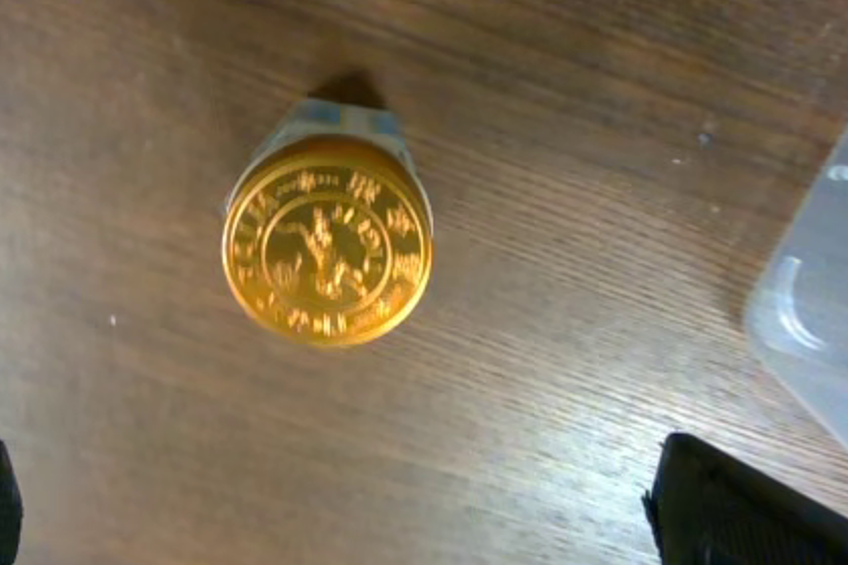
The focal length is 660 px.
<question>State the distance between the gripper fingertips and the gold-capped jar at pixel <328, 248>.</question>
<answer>around 41 millimeters</answer>
